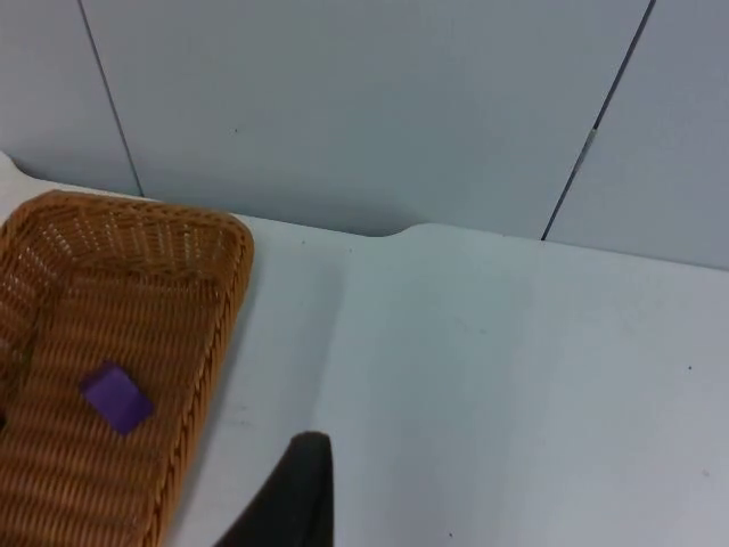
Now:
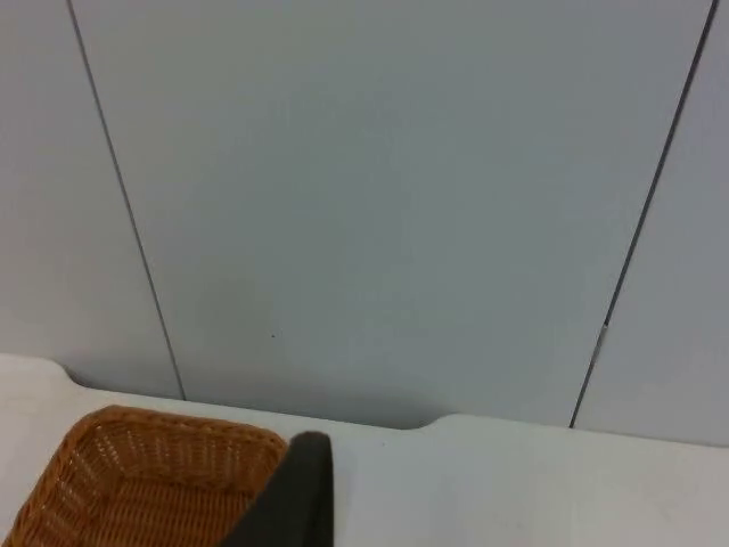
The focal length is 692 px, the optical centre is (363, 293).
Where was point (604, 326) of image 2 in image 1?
[592, 130]
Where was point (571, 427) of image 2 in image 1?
[543, 240]
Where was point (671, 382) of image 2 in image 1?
[653, 193]
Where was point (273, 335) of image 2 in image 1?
[236, 128]
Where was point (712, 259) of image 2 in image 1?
[721, 53]
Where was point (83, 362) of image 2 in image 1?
[29, 151]
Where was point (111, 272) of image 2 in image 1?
[51, 44]
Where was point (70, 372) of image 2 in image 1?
[17, 162]
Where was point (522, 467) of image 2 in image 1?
[490, 277]
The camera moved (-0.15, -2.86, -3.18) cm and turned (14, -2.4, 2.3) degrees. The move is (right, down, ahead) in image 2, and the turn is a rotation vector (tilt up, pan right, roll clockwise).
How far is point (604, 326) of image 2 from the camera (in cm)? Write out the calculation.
Same point in image 1: (592, 130)
Lens distortion: small
Corrected for the turn = (592, 130) rotated by (-14, 2.4, -2.3) degrees = (614, 291)
Disparity in y = 291 - 326 = -35 px
Pixels from centre = 291 - 293 = -2 px
Depth = (focal length * move down - pixels from centre * move ahead) / disparity = (692 * (-2.86) - (-2) * (-3.18)) / (-35) = (-1979.12 - 6.36) / (-35) = -1985.48 / (-35) = 56.7 cm
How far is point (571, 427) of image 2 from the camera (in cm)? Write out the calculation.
Same point in image 1: (543, 240)
Lens distortion: small
Corrected for the turn = (543, 240) rotated by (-14, 2.4, -2.3) degrees = (578, 403)
Disparity in y = 403 - 427 = -24 px
Pixels from centre = 403 - 293 = 110 px
Depth = (focal length * move down - pixels from centre * move ahead) / disparity = (692 * (-2.86) - 110 * (-3.18)) / (-24) = (-1979.12 - (-349.8)) / (-24) = -1629.32 / (-24) = 67.9 cm
